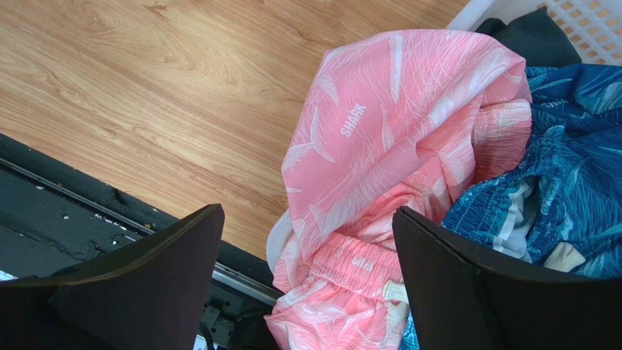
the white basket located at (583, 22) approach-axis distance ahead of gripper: 17.6 cm
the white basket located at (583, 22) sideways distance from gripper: right: 22.7 cm
